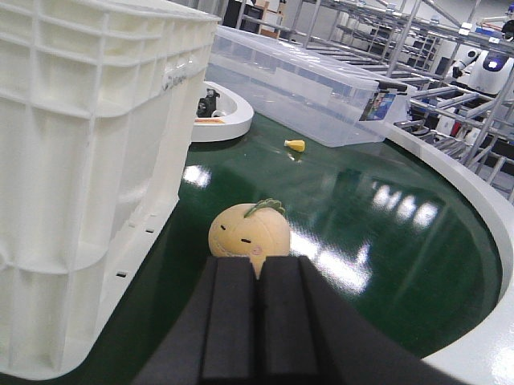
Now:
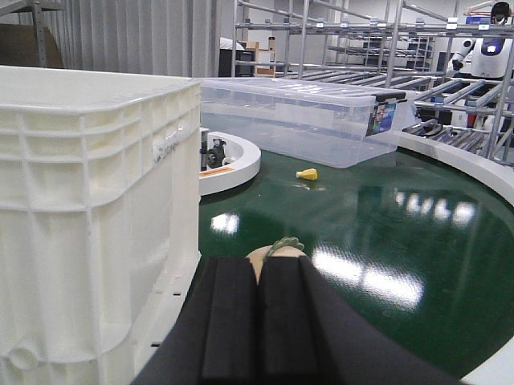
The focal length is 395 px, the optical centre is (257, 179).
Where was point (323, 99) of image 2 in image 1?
[327, 73]
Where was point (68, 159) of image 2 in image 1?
[81, 58]
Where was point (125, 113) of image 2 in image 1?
[148, 25]
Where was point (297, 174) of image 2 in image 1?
[285, 142]
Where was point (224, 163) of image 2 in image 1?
[214, 115]
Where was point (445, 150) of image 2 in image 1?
[430, 151]
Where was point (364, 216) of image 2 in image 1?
[342, 196]
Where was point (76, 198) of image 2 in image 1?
[81, 103]
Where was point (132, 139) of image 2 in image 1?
[148, 57]
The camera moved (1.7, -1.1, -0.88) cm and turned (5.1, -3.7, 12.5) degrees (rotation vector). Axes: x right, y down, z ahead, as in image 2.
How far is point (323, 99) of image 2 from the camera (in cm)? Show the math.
Same point in image 1: (327, 73)
Lens distortion: small
Corrected for the turn = (327, 73) rotated by (-5.1, 3.7, -12.5) degrees = (331, 93)
Parallax in x = 331 - 323 = 8 px, too small to triangulate
Depth: about 98.7 cm
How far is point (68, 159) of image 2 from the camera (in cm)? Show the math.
Same point in image 1: (81, 58)
Lens distortion: small
Corrected for the turn = (81, 58) rotated by (-5.1, 3.7, -12.5) degrees = (96, 134)
Parallax in x = 96 - 68 = 28 px
Pixels from centre = 96 - 257 = -161 px
Depth = (focal length * move right - pixels from centre * move ahead) / parallax = (395 * 1.7 - (-161) * (-0.88)) / 28 = (671.5 - 141.68) / 28 = 529.82 / 28 = 18.9 cm
